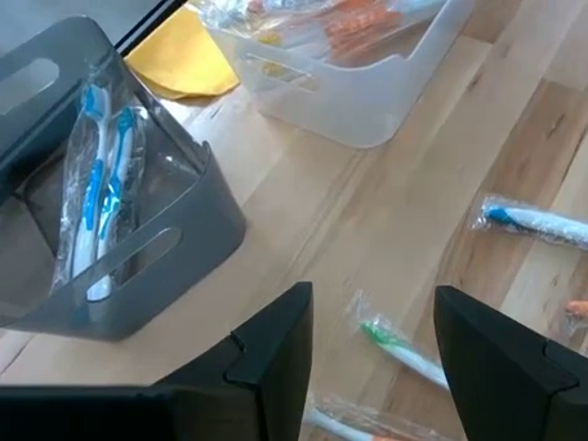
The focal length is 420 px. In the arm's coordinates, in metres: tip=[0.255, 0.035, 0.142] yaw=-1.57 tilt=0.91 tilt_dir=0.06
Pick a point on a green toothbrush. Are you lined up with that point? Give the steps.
Green toothbrush: at (406, 355)
Going straight down, the gripper lands at: (375, 402)
Gap right in the picture ≈ 0.018 m
Gap up in the picture ≈ 0.023 m
Picture right, in the arm's axes = (cos(yaw), sin(yaw)) = (cos(-1.57), sin(-1.57)) = (0.001, -1.000)
Picture up, in the arm's axes = (-sin(yaw), cos(yaw)) = (1.000, 0.001)
Move = gap right * picture right + gap up * picture up = 0.018 * (0.001, -1.000) + 0.023 * (1.000, 0.001) = (0.023, -0.018) m
New position = tip + move = (0.255, 0.035) + (0.023, -0.018) = (0.278, 0.017) m
Length of the move = sqrt(0.023^2 + (-0.018)^2) = 0.029 m
Lined up (within 0.02 m)? 0.029 >= 0.02, so no
